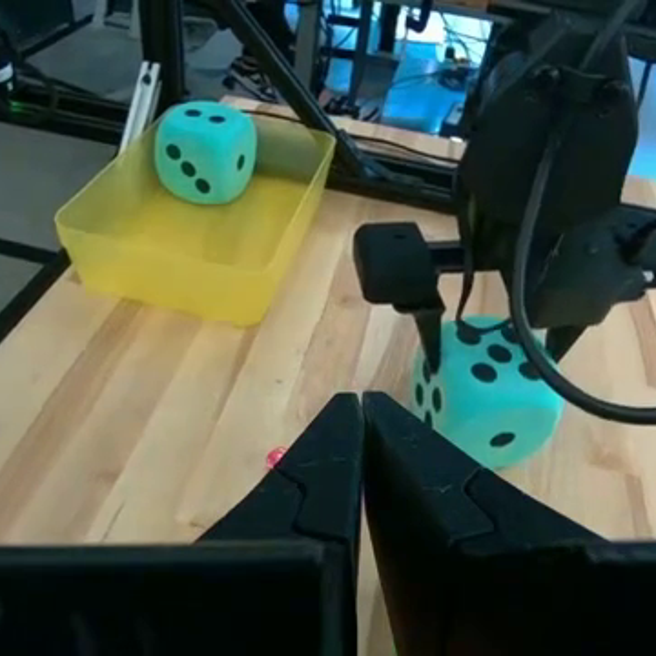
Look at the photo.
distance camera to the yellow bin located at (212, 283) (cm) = 47.1
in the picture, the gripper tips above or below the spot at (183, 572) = above
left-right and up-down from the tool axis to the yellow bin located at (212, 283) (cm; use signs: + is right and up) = -9.3, -7.8
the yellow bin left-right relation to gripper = left
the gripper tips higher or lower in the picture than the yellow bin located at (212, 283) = lower
